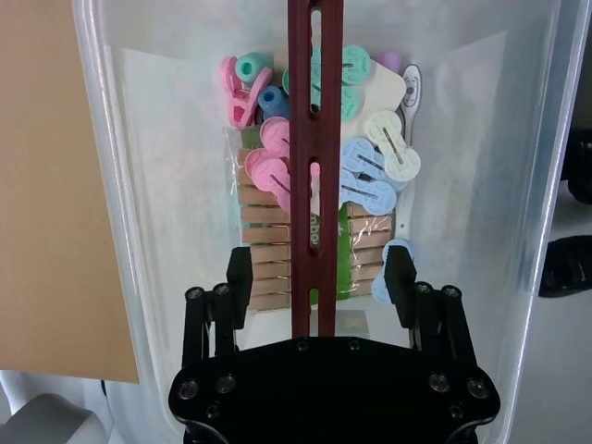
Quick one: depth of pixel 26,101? 13.9 in
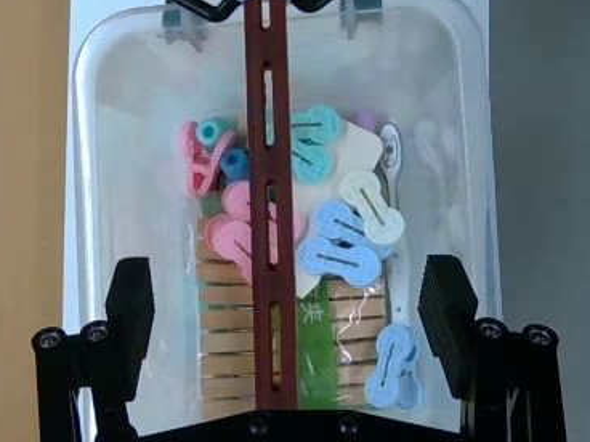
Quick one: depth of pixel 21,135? 19.6 in
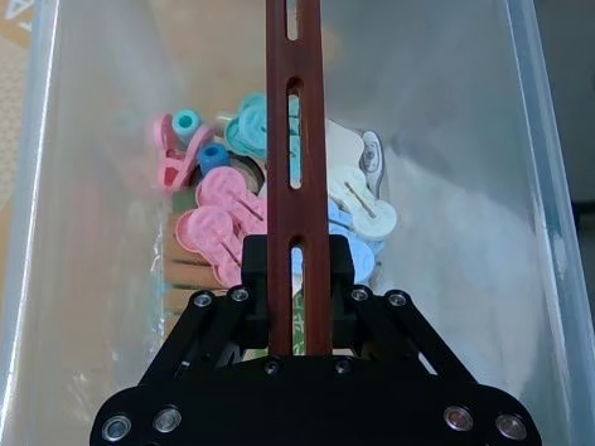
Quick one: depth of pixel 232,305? 5.9 in
